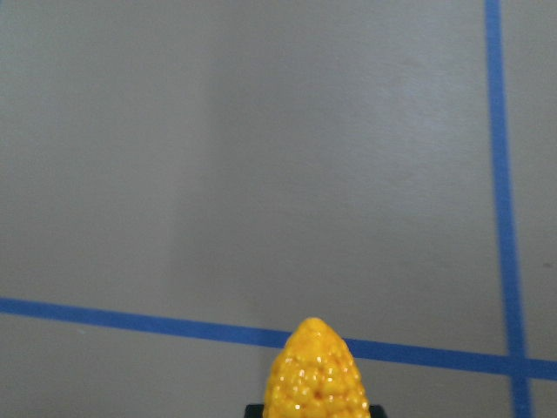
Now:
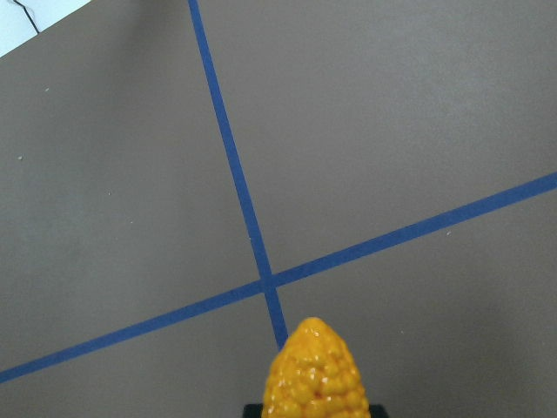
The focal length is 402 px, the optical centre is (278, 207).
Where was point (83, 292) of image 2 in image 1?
out of view
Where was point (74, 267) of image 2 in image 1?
out of view
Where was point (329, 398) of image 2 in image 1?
moved
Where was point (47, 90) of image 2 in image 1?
out of view
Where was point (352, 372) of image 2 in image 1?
moved
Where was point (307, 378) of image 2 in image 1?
moved
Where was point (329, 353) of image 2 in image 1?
moved
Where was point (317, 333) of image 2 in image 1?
moved
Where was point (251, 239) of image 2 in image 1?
out of view
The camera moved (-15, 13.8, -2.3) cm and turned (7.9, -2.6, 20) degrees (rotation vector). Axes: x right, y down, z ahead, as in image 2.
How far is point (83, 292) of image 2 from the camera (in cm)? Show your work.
In image 1: out of view, so can't triangulate
Depth ~ 35.0 cm
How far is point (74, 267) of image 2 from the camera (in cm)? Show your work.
In image 1: out of view, so can't triangulate
Depth ~ 36.1 cm
